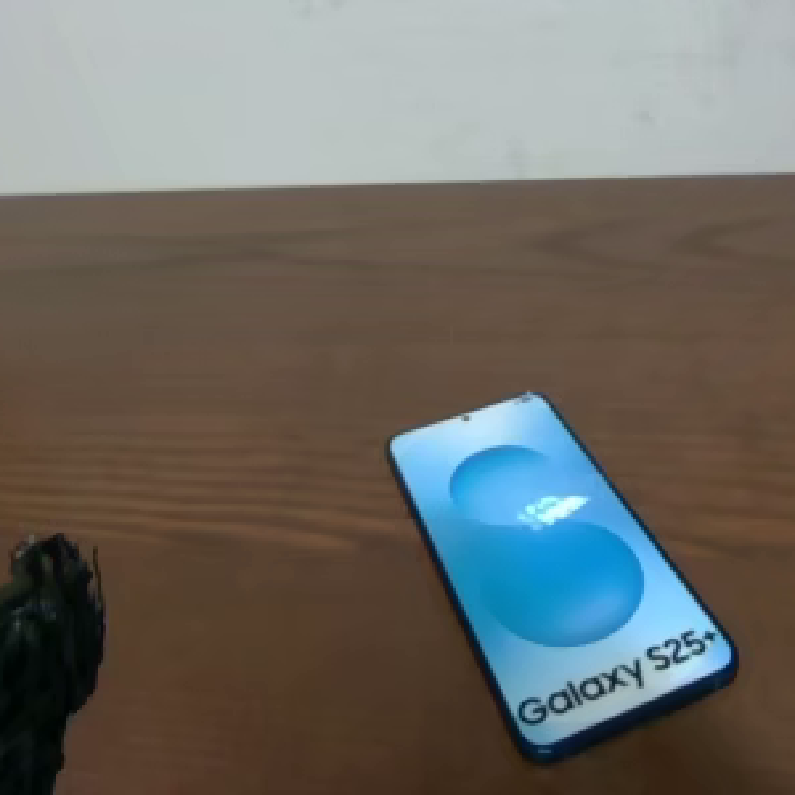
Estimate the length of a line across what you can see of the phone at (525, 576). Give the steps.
True size ≈ 7.4 cm
Edges: (457, 607), (641, 524)
Size in pixels = √((641 − 457)² + (607 − 524)²) = 202 px
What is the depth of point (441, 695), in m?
0.273
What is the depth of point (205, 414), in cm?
40.7
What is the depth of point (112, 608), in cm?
31.3
